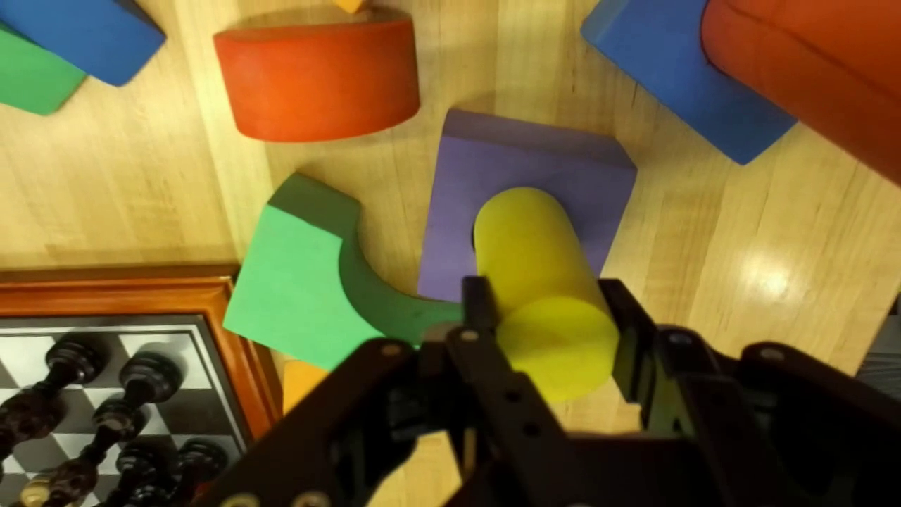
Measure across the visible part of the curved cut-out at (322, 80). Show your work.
Real span ≈ 7.3 cm
Edges: (227, 89), (417, 73)
Span in pixels = √((417 − 227)² + (89 − 73)²) = 191 px
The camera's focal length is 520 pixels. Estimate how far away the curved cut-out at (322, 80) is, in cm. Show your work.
Distance = focal length × real span ÷ span in pixels = 520 × 7.3 ÷ 191 = 19.9 cm
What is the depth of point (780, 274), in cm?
25.8
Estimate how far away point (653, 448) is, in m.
0.091
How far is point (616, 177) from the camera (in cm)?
19.7
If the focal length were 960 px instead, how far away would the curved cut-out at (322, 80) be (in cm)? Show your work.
Distance = focal length × real span ÷ span in pixels = 960 × 7.3 ÷ 191 = 36.7 cm
